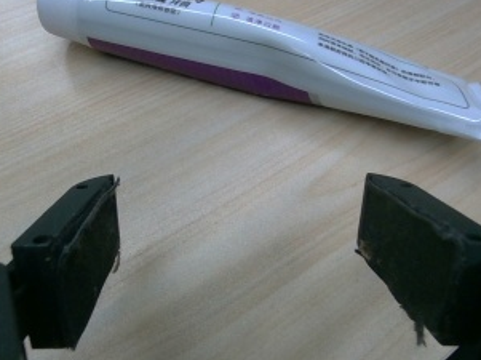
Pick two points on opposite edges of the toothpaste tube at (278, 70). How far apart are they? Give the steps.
True size: about 3.0 cm
Endpoints: (272, 96), (290, 23)
Size in pixels = sqrt((290 - 272)^2 + (96 - 23)^2) = 75 px
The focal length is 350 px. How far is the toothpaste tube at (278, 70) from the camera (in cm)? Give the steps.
Distance = focal length * true size / size in pixels = 350 * 3.0 / 75 = 14.0 cm
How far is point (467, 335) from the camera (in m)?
0.07
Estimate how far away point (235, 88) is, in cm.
16.0
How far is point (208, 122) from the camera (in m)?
0.15
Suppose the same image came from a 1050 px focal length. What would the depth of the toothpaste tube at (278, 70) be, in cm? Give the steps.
Distance = focal length * true size / size in pixels = 1050 * 3.0 / 75 = 42.0 cm
